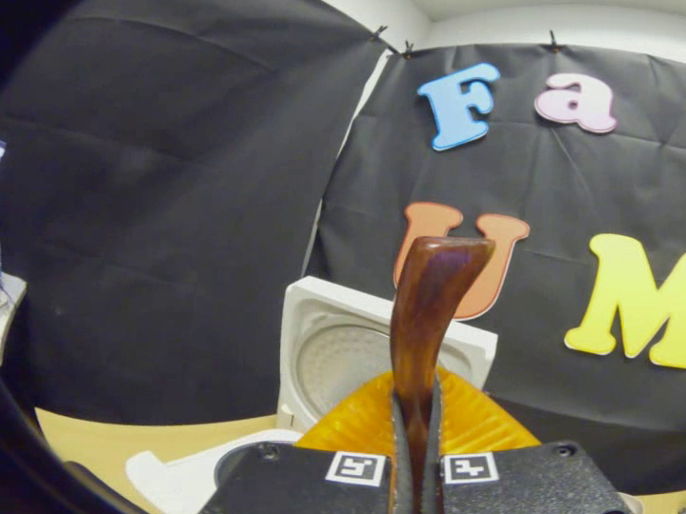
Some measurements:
the spot at pixel <403, 251> z-depth: 75.3 centimetres
deeper of the spot at pixel <431, 345> and the spot at pixel <602, 125>: the spot at pixel <602, 125>
the spot at pixel <456, 457> camera depth: 6.0 centimetres
distance camera to the spot at pixel <437, 324>: 9.2 centimetres
the spot at pixel <456, 457> → the spot at pixel <403, 251> length: 70.8 centimetres
direct distance the spot at pixel <431, 345>–the spot at pixel <391, 411>: 3.3 centimetres
depth to the spot at pixel <500, 352>: 56.1 centimetres
line length the spot at pixel <602, 125> to the spot at pixel <500, 352>: 69.9 centimetres
